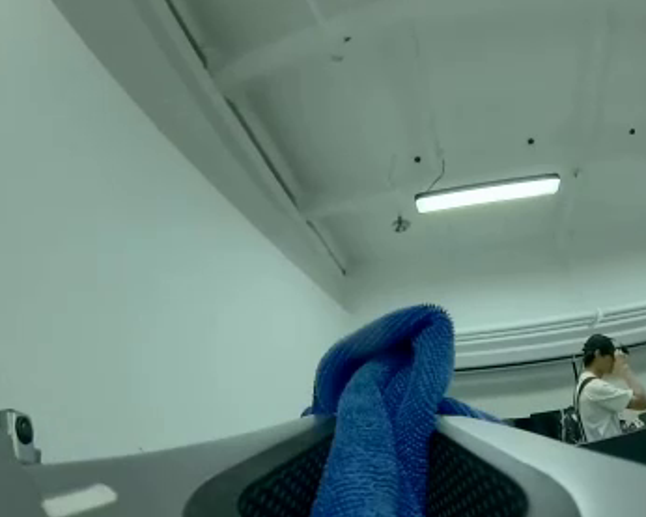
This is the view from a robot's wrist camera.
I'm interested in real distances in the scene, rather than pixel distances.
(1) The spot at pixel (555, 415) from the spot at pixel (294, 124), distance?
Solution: approximately 371 centimetres
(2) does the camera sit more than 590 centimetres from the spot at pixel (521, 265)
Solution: no
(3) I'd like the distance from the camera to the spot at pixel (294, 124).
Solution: approximately 252 centimetres
